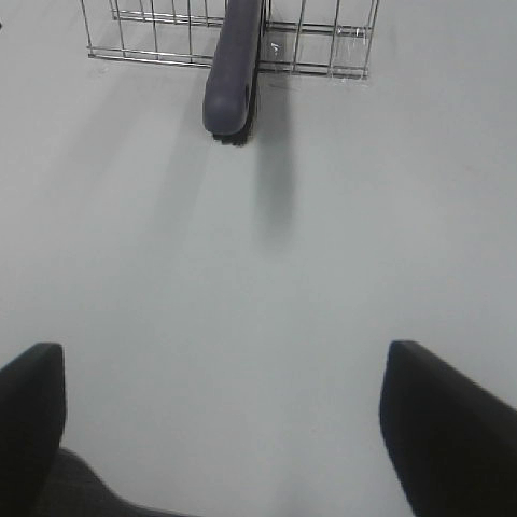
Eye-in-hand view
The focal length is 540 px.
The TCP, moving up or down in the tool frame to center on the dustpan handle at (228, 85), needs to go 4.1 cm up.
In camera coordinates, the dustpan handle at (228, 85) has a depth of 34.5 cm.
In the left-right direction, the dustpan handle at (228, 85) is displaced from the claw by 0.9 cm right.
